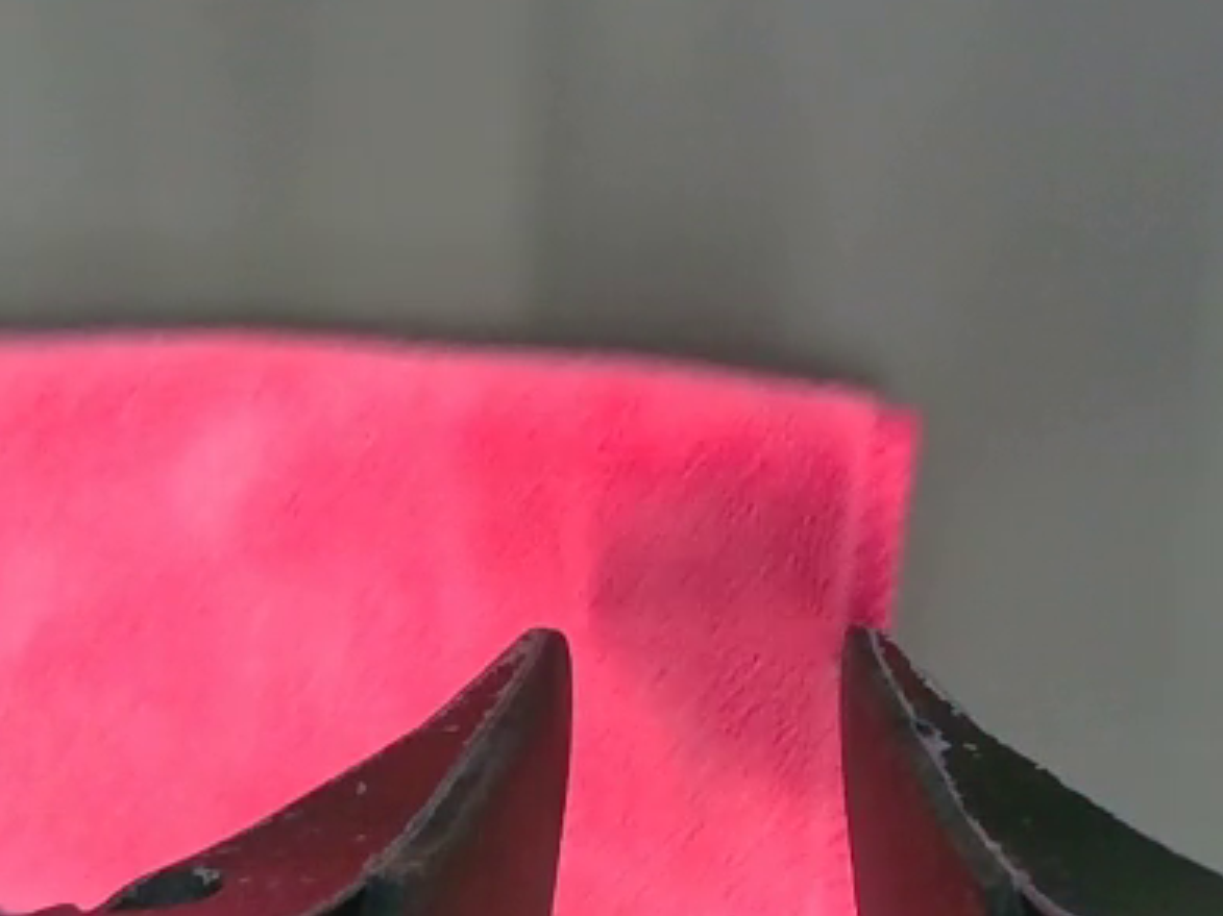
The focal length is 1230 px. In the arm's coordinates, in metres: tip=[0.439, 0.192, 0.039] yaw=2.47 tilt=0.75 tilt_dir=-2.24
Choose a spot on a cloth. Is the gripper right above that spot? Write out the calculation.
Cloth: pixel (86, 595)
Going straight down, the gripper lands at: (705, 625)
Error right in the picture ≈ -0.084 m
Error up in the picture ≈ 0.003 m
Picture right, in the arm's axes = (cos(yaw), sin(yaw)) = (cos(2.47), sin(2.47)) = (-0.783, 0.622)
Picture up, in the arm's axes = (-sin(yaw), cos(yaw)) = (-0.622, -0.783)
Move = error right * picture right + error up * picture up = -0.084 * (-0.783, 0.622) + 0.003 * (-0.622, -0.783) = (0.064, -0.055) m
New position = tip + move = (0.439, 0.192) + (0.064, -0.055) = (0.503, 0.137) m
Length of the move = sqrt(0.064^2 + (-0.055)^2) = 0.084 m
Lined up (within 0.02 m)? 0.084 >= 0.02, so no
